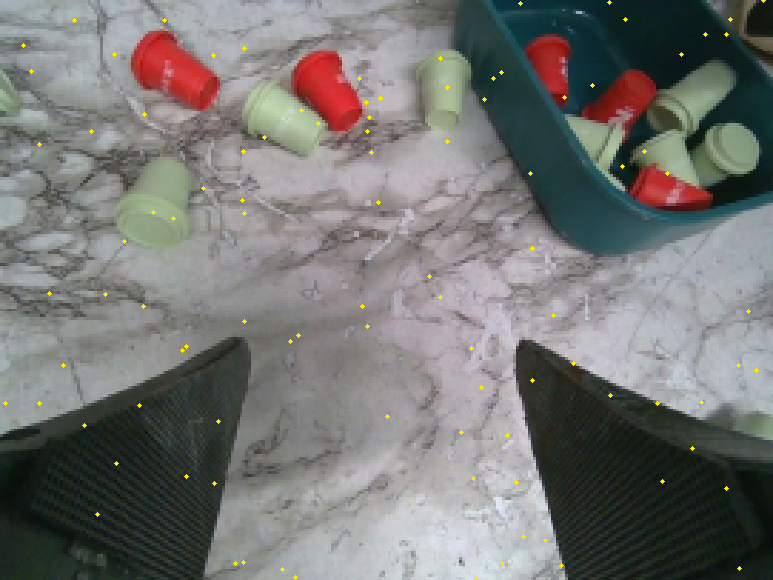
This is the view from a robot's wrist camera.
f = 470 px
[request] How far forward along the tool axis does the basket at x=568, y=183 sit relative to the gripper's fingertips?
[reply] 133 mm
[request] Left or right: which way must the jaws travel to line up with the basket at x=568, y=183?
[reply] right
